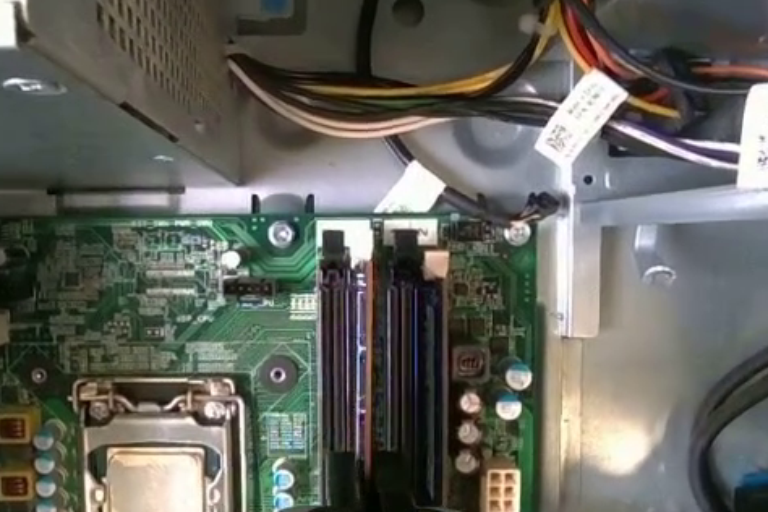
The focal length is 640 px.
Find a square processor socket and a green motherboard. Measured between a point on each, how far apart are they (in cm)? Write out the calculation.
Square processor socket: at (154, 483), depth ≈ 19.7 cm
Green motherboard: at (31, 394), depth ≈ 20.0 cm
Gap in the image plane ≈ 4.8 cm
Depth gap = 20.0 - 19.7 = 0.3 cm
Straight-line distance = √(gap in the image plane² + depth gap²) = √(4.8² + 0.3²) = 4.8 cm
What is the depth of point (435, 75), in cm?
20.2
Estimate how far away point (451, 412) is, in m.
0.191
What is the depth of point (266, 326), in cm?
19.9
